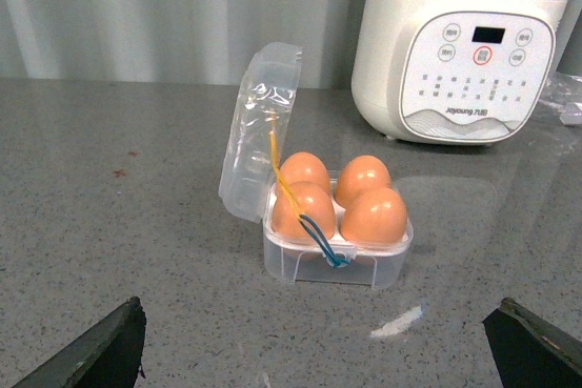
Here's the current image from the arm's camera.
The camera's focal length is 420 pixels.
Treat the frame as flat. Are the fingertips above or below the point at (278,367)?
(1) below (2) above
2

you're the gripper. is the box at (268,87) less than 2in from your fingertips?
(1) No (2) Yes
1

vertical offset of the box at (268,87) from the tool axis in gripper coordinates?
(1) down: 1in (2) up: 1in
2

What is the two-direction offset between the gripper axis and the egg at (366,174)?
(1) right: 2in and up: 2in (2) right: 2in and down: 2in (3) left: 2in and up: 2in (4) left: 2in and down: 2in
2

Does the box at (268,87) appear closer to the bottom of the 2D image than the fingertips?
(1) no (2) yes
1

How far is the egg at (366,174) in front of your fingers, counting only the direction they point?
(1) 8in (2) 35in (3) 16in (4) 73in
1

